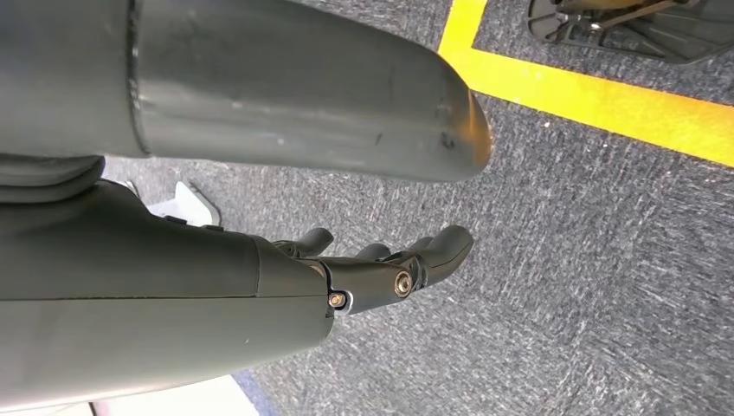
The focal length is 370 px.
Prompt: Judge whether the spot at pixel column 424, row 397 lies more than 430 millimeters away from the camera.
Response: Yes.

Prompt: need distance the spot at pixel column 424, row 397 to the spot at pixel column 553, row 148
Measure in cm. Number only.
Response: 51.9

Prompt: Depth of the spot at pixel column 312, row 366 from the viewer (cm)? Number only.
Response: 99.0

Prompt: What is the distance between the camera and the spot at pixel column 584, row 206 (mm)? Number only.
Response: 494

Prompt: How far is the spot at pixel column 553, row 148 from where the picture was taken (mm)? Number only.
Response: 512

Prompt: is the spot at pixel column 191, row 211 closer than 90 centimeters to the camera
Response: No.

